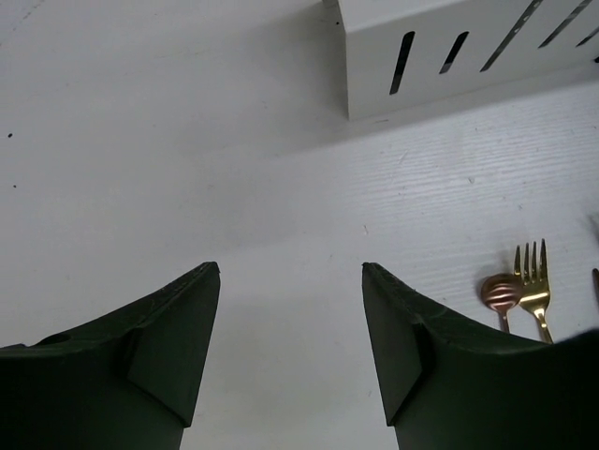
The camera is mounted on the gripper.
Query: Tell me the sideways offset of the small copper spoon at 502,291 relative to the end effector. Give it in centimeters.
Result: 15.0 centimetres to the right
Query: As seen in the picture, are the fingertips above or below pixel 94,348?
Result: above
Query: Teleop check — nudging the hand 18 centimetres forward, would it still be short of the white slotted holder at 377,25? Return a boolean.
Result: false
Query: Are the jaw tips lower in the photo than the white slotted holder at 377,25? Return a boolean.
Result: true
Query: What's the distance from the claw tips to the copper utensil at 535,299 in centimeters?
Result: approx. 21.5 centimetres
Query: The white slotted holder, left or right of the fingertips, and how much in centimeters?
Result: 4.1 centimetres to the right
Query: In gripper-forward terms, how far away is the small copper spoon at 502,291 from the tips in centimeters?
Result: approx. 4.9 centimetres
